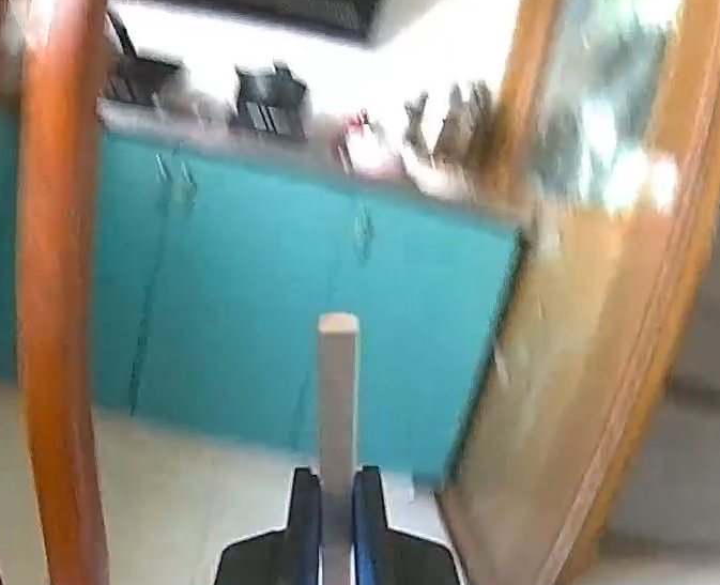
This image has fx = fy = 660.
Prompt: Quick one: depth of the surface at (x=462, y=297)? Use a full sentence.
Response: The surface at (x=462, y=297) lies at roughly 1.64 m from the camera.

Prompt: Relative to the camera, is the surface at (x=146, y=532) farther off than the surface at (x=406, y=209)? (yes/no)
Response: no

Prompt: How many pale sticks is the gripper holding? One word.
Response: One

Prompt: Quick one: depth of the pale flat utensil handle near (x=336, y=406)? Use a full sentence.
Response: The z-distance from the camera to the pale flat utensil handle near (x=336, y=406) is 0.11 m.

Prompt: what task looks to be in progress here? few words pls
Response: Holding or moving a pale stick

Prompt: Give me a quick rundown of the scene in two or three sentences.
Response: The view is tilted and blurry, looking across a pale floor at a run of teal cabinets with a cluttered counter on top. Dark gripper fingers at the bottom hold a pale, flat-sided stick upright. An orange-brown wooden post crosses the left side, and a wood-framed panel with glass in its upper part is on the right.

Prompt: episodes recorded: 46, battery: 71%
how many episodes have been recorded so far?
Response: 46 episodes have been recorded.

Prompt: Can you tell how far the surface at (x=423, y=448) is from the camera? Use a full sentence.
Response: The surface at (x=423, y=448) sits 1.71 m from the camera.

